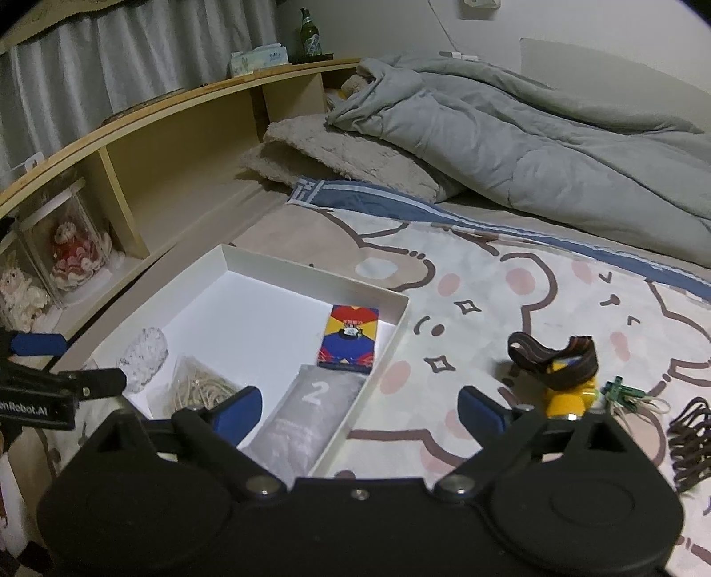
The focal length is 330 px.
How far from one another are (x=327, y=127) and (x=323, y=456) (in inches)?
26.04

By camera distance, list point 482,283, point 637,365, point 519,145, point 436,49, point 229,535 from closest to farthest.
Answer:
point 229,535 → point 637,365 → point 482,283 → point 519,145 → point 436,49

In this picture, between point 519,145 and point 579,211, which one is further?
point 519,145

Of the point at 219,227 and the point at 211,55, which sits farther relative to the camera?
the point at 211,55

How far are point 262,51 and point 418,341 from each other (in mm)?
971

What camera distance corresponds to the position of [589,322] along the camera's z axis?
0.362 m

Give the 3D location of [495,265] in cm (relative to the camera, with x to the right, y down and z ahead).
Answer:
(19.7, -6.5, 46.4)

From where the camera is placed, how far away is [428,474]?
0.266m

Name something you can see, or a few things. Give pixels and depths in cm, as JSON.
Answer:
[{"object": "fluffy beige pillow", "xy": [347, 155], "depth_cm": 63.3}, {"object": "cartoon bear sheet", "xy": [510, 284], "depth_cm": 43.3}, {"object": "bedsheet", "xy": [489, 284], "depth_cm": 44.4}, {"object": "green bottle", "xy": [309, 33], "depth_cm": 92.3}, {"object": "crumpled grey duvet", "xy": [510, 129], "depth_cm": 61.2}, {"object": "tissue box", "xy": [260, 60], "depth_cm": 75.9}]

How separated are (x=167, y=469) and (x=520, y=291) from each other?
1.485ft

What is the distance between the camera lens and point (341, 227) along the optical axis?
1.914 feet

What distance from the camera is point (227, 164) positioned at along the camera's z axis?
3.120 feet

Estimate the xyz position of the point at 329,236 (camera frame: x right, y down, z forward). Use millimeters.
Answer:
(-59, -127, 571)

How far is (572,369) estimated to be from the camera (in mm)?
251

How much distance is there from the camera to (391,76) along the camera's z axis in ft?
1.906

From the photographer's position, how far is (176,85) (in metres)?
0.704

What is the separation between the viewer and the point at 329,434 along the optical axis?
0.293 m

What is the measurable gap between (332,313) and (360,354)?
3.04 inches
